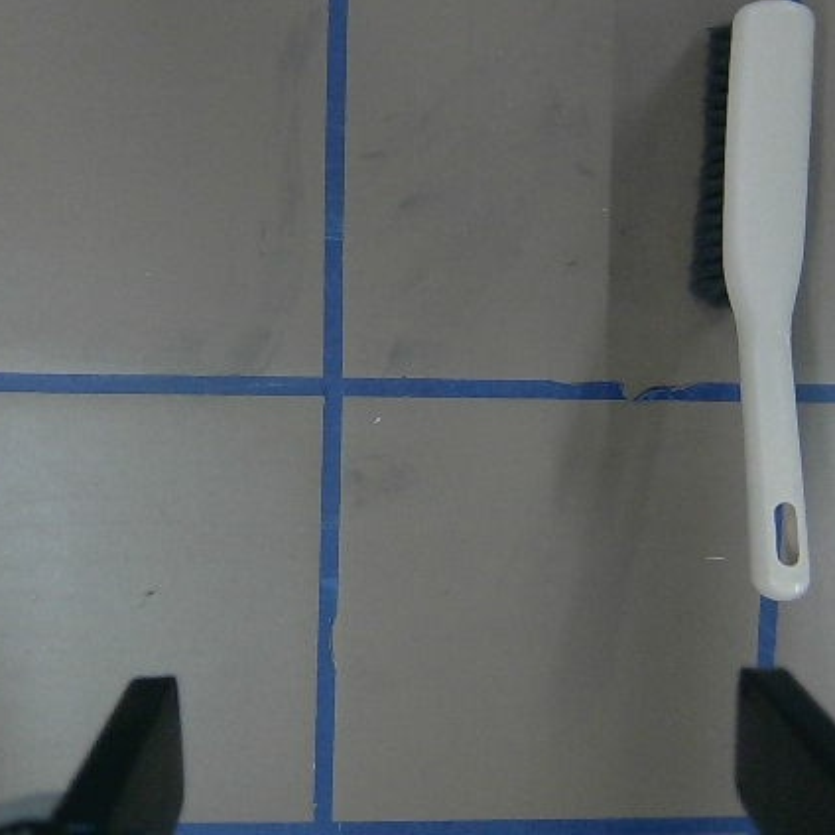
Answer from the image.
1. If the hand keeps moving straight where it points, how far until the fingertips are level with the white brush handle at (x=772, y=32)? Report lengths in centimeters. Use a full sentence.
Projected onto the approach axis, the distance from the fingertips to the white brush handle at (x=772, y=32) comes to 28.3cm.
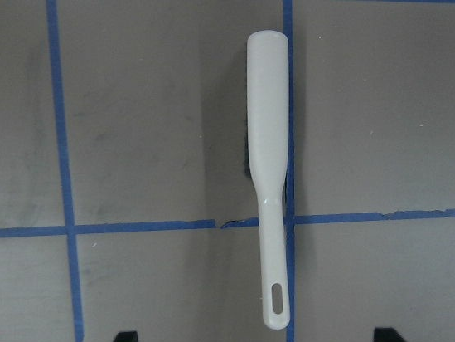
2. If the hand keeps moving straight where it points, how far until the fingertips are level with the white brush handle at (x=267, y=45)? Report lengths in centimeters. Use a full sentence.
Projected onto the approach axis, the distance from the fingertips to the white brush handle at (x=267, y=45) comes to 21.0cm.
